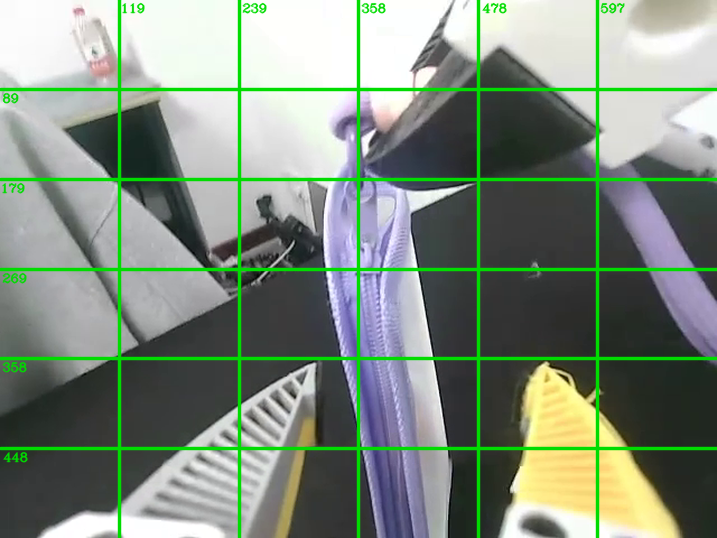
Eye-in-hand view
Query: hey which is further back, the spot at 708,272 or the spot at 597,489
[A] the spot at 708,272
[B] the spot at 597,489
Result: [A] the spot at 708,272
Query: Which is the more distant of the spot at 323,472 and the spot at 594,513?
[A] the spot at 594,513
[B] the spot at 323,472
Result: [B] the spot at 323,472
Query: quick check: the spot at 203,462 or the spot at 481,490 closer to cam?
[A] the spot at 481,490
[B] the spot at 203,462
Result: [B] the spot at 203,462
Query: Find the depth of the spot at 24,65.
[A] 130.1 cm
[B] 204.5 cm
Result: [A] 130.1 cm
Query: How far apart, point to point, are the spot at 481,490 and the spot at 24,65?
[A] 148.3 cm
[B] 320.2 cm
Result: [A] 148.3 cm
